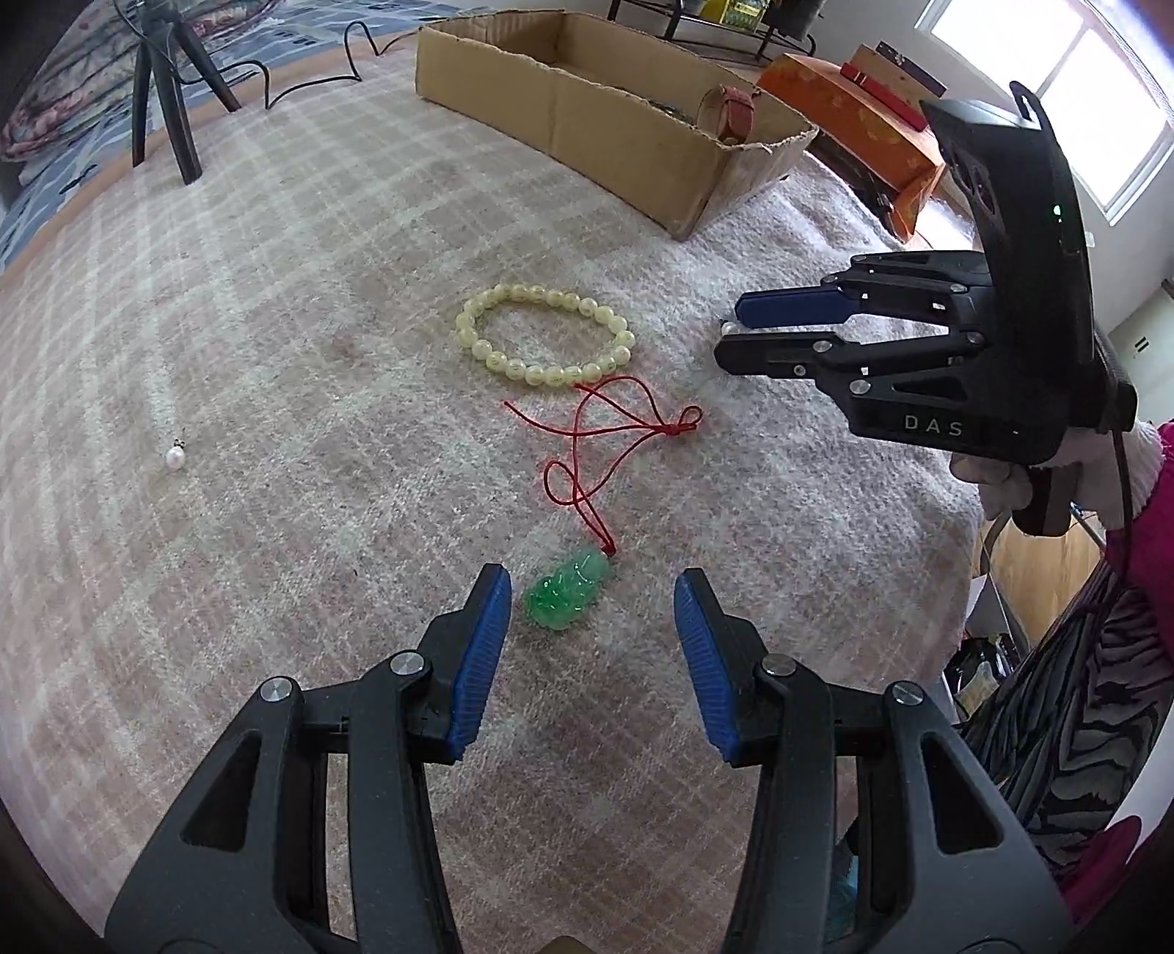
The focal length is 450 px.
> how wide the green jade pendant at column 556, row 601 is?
1.6cm
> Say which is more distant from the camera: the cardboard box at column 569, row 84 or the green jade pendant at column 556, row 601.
the cardboard box
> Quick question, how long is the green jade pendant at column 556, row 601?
3.3cm
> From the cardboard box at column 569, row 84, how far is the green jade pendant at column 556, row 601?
24.3cm
